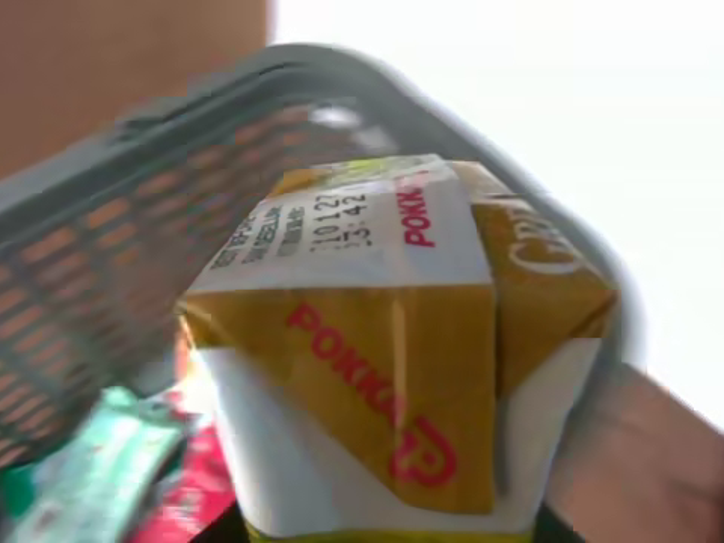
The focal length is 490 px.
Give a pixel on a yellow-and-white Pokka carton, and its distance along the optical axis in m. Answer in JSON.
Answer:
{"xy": [395, 347], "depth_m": 0.056}

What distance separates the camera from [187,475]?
1.257 feet

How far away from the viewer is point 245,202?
39.0 cm

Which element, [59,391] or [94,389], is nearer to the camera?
[59,391]

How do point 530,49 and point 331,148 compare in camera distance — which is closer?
point 331,148

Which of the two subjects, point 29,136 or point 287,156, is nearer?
point 287,156

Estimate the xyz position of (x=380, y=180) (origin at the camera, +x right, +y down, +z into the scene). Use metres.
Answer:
(0.004, -0.018, 0.095)

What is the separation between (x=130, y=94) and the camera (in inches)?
22.47

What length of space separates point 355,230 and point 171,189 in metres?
0.281

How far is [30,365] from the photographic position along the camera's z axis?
13.07 inches

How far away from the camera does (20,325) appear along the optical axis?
0.988 ft

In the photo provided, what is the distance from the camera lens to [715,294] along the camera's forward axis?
450mm

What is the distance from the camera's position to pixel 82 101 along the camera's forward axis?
21.56 inches

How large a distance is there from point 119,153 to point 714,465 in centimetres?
66.6

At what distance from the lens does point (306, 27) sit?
0.589 m

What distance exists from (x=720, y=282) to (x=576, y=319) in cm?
49.3

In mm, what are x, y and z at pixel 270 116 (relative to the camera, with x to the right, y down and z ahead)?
(-63, -107, 343)

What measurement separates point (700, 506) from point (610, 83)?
45.9cm
